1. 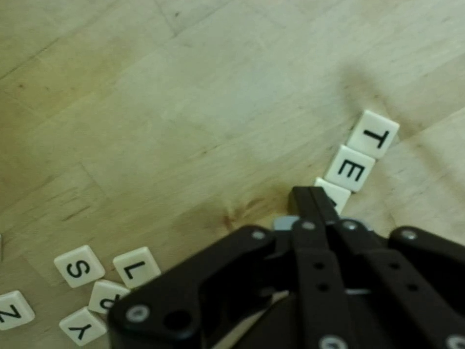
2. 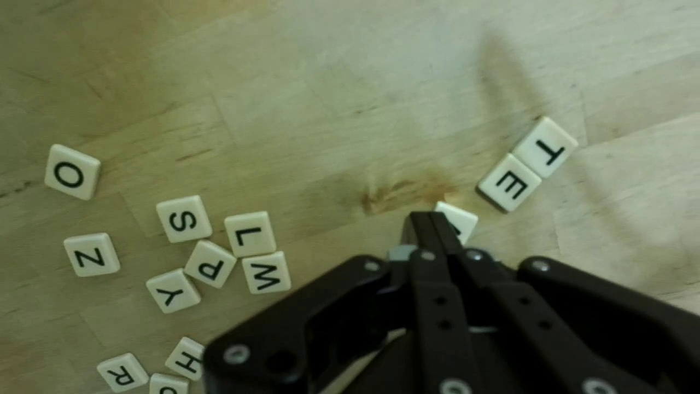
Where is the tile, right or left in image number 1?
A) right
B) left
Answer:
B)
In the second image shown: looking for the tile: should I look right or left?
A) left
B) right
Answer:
A)
